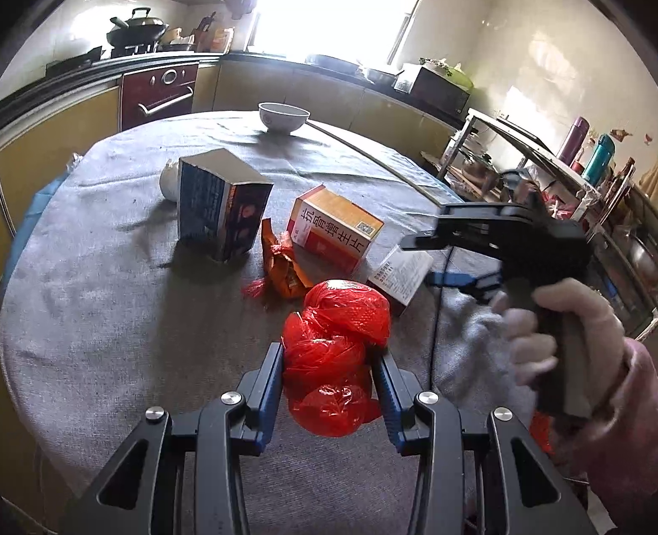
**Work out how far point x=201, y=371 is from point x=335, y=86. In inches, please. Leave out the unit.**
62.4

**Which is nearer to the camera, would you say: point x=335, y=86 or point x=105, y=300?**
point x=105, y=300

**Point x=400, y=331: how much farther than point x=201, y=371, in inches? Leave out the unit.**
3.1

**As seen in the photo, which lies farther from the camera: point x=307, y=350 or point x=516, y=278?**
point x=516, y=278

